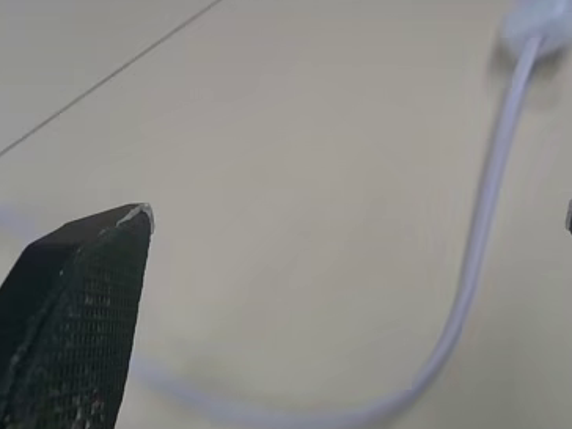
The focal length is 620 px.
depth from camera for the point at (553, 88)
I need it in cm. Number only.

22.3

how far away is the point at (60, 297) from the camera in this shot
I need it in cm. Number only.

7.0

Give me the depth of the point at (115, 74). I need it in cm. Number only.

29.1

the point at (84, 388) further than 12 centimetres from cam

No

